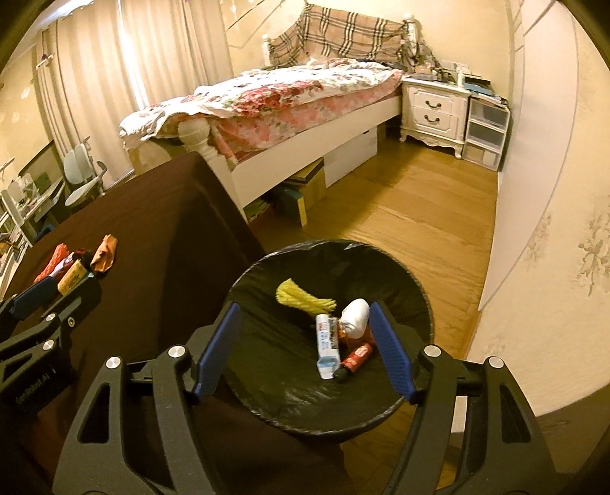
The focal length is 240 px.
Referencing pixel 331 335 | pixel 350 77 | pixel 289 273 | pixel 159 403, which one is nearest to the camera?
pixel 159 403

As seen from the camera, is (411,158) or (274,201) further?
(411,158)

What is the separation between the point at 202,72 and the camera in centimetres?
218.5

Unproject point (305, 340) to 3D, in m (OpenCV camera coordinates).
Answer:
(-0.001, 0.144, 0.337)

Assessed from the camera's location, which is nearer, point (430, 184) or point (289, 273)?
point (289, 273)

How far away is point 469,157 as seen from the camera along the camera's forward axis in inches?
54.80

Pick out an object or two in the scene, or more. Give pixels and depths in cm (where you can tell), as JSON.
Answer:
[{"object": "wall", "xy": [553, 190]}, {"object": "black-lined trash bin", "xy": [381, 263], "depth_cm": 32.2}, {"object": "bed", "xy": [290, 103], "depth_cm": 75.3}, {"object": "red bottle", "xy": [355, 360], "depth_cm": 29.0}, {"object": "white nightstand", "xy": [433, 107], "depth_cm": 131.5}, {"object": "white tube", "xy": [328, 343], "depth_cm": 31.1}]

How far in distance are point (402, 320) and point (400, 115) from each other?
6.188 feet

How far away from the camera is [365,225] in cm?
105.4

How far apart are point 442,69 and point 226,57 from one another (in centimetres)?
272.9

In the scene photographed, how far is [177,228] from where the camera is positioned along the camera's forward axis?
218mm

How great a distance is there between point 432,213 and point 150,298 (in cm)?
120.2

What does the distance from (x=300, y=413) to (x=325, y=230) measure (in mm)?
897

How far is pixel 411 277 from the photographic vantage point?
28.1 cm

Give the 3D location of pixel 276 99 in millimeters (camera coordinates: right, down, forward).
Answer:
(-102, -515, 708)

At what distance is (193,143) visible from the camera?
22.33 inches

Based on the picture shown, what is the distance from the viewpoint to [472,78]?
110.0cm

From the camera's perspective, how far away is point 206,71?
2236mm
